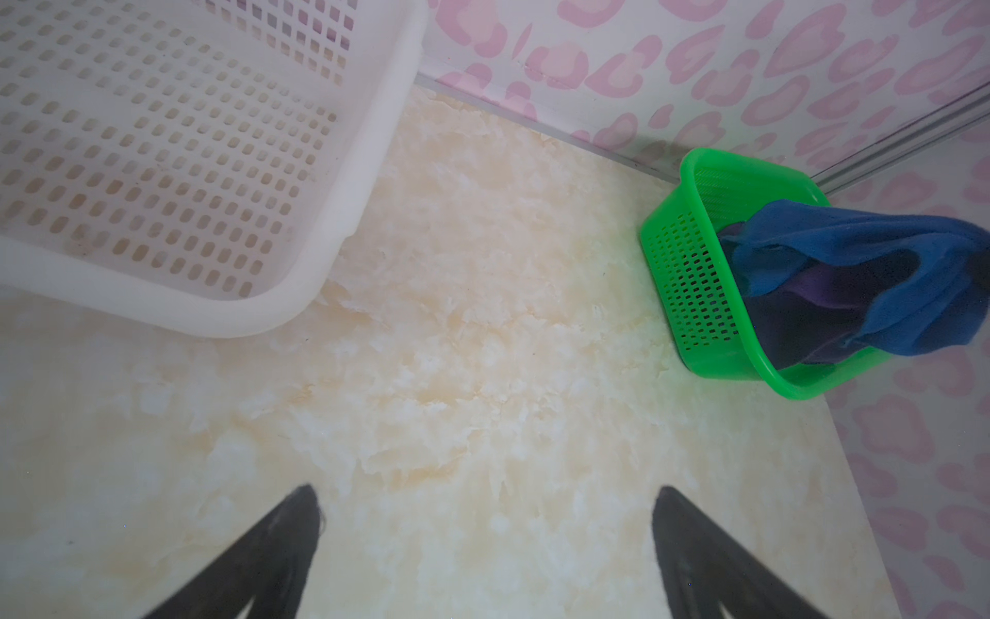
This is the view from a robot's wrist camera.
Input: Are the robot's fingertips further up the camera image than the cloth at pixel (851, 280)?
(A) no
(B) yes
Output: (A)
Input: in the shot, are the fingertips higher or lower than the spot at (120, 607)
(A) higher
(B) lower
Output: (A)
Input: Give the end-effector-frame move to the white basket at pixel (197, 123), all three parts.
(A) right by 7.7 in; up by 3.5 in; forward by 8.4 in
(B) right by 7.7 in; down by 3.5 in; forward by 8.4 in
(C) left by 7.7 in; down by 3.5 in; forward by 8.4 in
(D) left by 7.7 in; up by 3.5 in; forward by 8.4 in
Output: (D)
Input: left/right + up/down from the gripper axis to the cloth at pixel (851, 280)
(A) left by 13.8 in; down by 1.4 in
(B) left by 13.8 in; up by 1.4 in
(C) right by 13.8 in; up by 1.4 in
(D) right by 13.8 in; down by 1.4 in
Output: (D)
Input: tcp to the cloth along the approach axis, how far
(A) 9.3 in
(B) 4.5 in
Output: (A)
